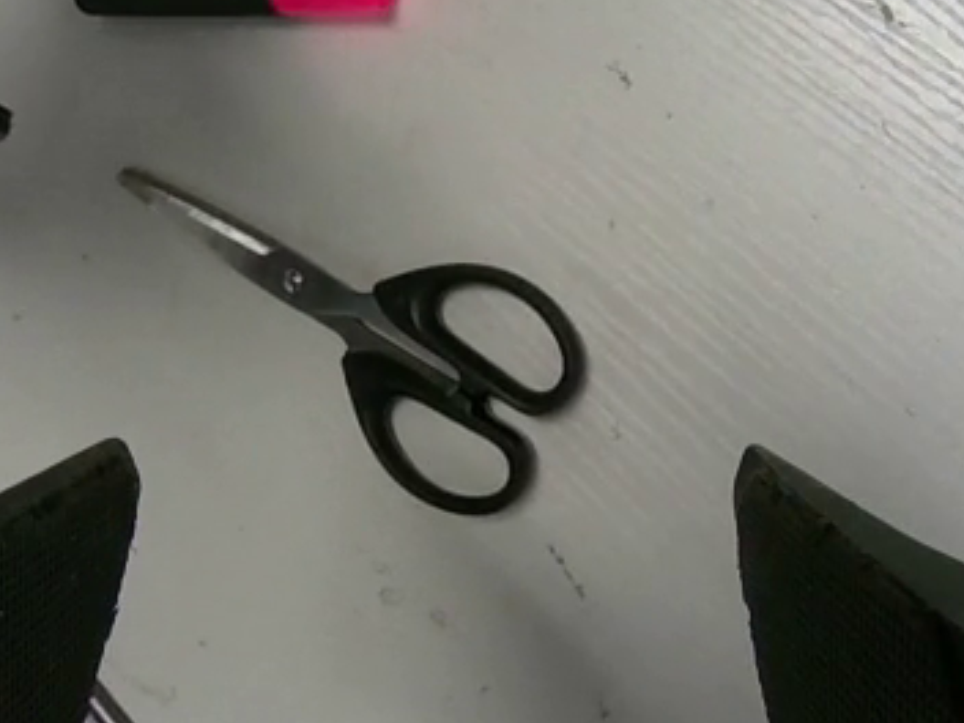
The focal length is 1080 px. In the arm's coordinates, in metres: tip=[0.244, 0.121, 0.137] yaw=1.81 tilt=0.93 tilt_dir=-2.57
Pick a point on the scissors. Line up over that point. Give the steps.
Scissors: at (406, 354)
Spot straight below the gripper: (654, 404)
Gap right in the picture ≈ -0.066 m
Gap up in the picture ≈ 0.011 m
Picture right, in the arm's axes = (cos(yaw), sin(yaw)) = (cos(1.81), sin(1.81)) = (-0.237, 0.972)
Picture up, in the arm's axes = (-sin(yaw), cos(yaw)) = (-0.972, -0.237)
Move = gap right × picture right + gap up × picture up = -0.066 × (-0.237, 0.972) + 0.011 × (-0.972, -0.237) = (0.005, -0.067) m
Goal = tip + move = (0.244, 0.121) + (0.005, -0.067) = (0.249, 0.054) m
Distance to move = √(0.005² + (-0.067)²) = 0.067 m
Already lined up (within 0.02 m)? 0.067 ≥ 0.02, so no
